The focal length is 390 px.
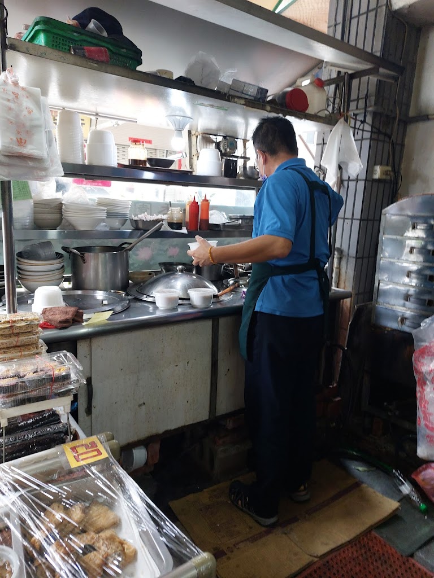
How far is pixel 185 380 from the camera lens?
2.33 metres

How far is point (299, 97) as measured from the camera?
2.65 m

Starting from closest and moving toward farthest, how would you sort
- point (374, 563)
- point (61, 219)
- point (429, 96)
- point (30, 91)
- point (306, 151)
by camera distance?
point (30, 91)
point (374, 563)
point (61, 219)
point (429, 96)
point (306, 151)

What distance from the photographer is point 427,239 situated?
2613 millimetres

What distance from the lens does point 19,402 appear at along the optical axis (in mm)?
1095

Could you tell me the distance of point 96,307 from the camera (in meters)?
2.20

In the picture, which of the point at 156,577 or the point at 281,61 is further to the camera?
the point at 281,61

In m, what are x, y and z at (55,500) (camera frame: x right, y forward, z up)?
(-0.39, 0.93, -0.51)

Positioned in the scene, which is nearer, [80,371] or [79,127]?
[80,371]

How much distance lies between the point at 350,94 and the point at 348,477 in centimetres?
286

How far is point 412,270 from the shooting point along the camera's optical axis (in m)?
2.72

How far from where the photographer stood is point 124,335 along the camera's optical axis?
2.05 m

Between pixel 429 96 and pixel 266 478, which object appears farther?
pixel 429 96

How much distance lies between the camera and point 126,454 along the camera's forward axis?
2.23 m

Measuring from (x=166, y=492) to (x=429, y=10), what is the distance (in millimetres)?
3853

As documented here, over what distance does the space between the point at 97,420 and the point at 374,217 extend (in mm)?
2618

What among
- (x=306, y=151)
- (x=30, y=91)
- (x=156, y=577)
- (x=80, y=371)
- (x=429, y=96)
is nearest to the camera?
(x=156, y=577)

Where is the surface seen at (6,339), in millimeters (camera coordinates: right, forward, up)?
(-736, 1351, -177)

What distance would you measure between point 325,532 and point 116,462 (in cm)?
160

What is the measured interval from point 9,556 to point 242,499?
5.54 feet

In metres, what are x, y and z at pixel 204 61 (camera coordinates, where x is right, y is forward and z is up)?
(-0.08, 2.30, 1.36)

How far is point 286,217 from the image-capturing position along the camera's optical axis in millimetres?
1807

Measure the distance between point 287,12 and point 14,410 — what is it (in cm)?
396
